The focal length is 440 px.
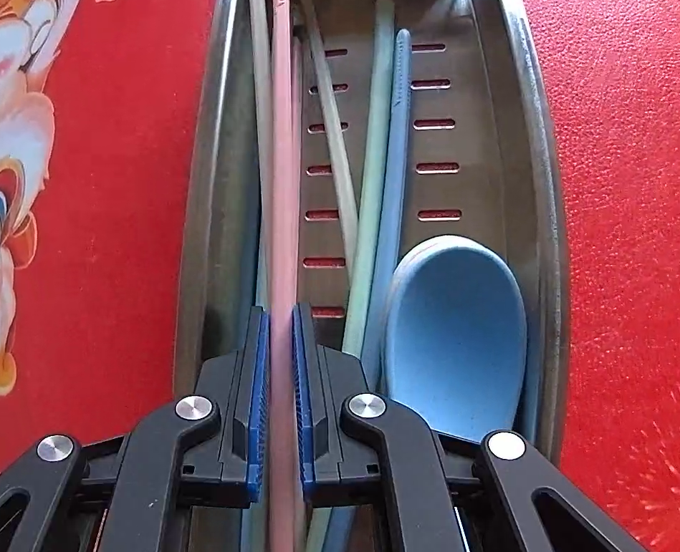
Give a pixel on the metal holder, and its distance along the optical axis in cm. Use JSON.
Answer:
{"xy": [547, 170], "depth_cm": 9.6}

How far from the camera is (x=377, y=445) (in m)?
0.077

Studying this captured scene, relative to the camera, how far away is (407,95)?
0.143 metres

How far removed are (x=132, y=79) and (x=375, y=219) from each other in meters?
0.130

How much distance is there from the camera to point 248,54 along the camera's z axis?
126 millimetres

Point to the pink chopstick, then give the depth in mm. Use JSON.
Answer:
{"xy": [281, 200], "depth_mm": 123}

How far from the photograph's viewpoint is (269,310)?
120 mm

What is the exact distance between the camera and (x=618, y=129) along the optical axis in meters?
0.132

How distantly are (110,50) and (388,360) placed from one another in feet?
0.639

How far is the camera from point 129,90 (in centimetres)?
17.1

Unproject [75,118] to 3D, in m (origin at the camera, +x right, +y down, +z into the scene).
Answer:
(-0.127, -0.074, 0.176)

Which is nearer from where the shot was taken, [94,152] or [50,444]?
[50,444]

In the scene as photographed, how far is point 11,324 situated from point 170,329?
96 millimetres

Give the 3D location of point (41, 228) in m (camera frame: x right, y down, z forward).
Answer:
(-0.138, -0.019, 0.172)

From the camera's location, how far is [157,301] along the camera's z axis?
6.14 inches

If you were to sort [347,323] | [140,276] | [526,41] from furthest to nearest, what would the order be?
[140,276]
[347,323]
[526,41]

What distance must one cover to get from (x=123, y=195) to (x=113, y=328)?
2.17 inches

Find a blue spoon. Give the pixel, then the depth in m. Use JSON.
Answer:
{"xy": [458, 336], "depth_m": 0.104}

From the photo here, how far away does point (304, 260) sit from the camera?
0.478ft

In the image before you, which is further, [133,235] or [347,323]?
[133,235]
